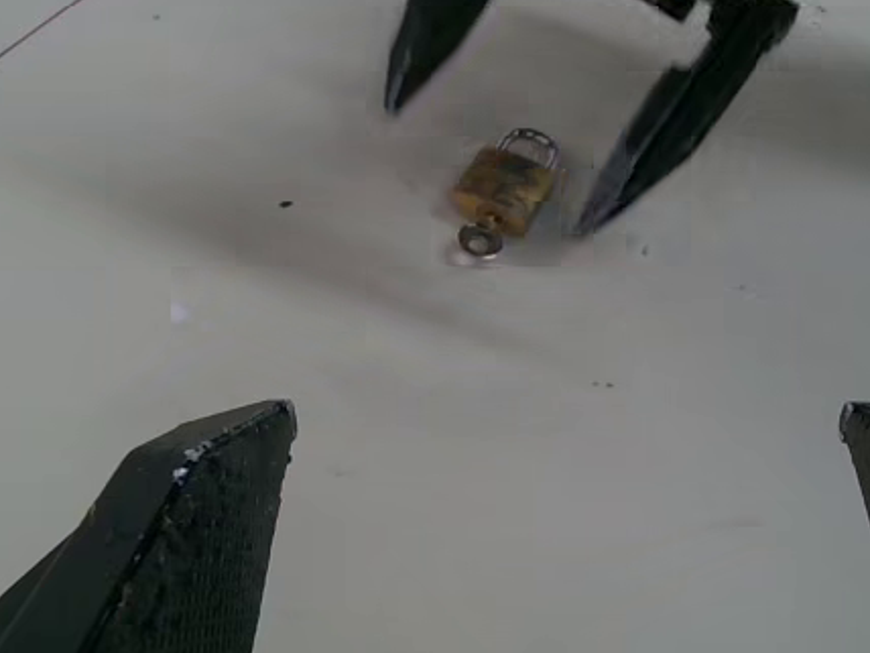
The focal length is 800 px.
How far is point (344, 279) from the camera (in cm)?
20.8
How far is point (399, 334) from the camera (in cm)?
20.1
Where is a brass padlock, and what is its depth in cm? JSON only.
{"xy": [507, 186], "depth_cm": 22.4}
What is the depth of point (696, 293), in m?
0.222
